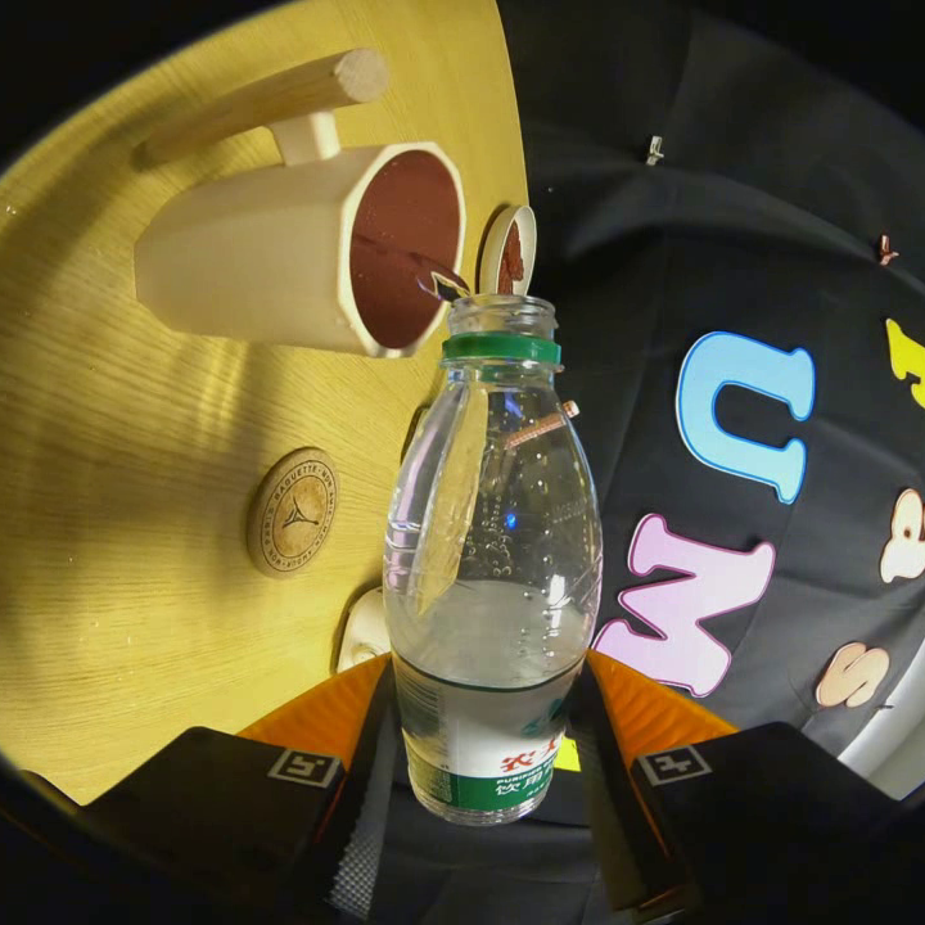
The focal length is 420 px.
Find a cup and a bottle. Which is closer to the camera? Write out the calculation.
Cup: at (288, 252), depth ≈ 6.9 cm
Bottle: at (493, 556), depth ≈ 9.3 cm
Depths: 6.9 < 9.3
Closer to the camera: cup
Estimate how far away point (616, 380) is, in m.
0.677
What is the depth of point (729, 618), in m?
0.625
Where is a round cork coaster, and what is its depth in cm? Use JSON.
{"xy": [293, 509], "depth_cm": 23.4}
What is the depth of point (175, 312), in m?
0.103
